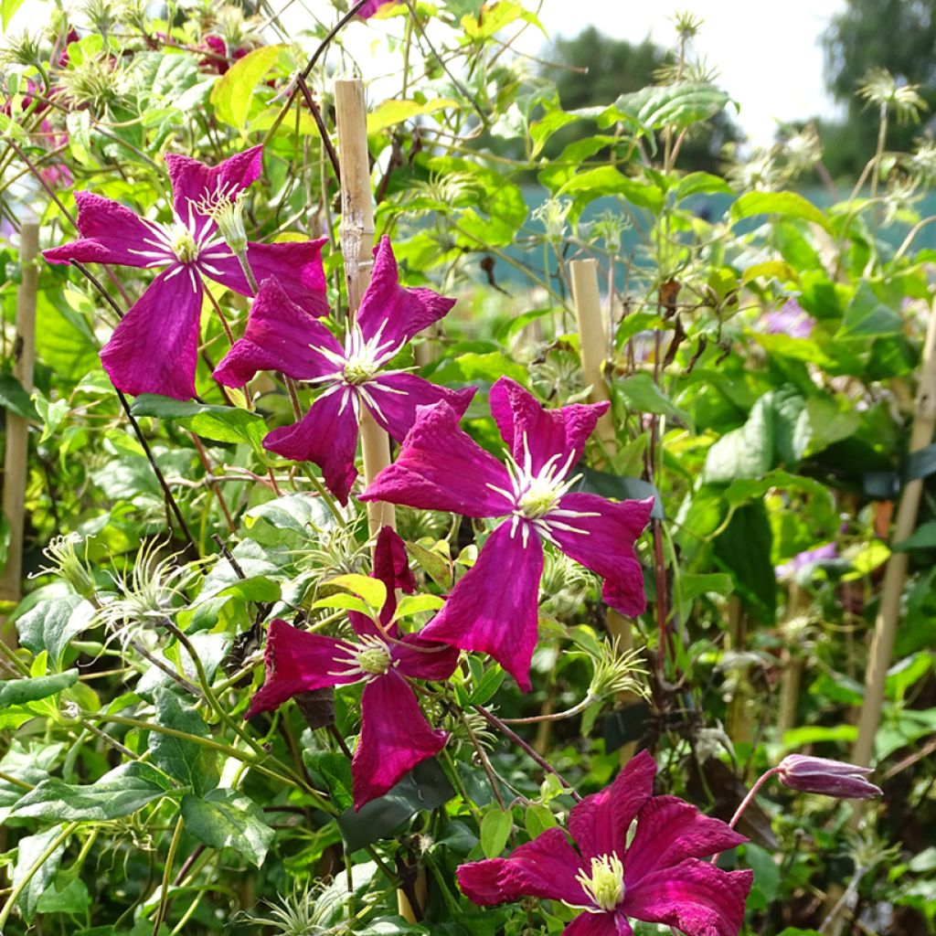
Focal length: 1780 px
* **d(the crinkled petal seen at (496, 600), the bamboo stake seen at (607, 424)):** 24 cm.
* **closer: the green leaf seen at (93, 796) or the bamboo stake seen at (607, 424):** The green leaf.
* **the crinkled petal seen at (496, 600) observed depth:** 54 cm.
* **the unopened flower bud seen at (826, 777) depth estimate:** 59 cm.
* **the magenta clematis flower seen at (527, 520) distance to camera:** 56 cm.
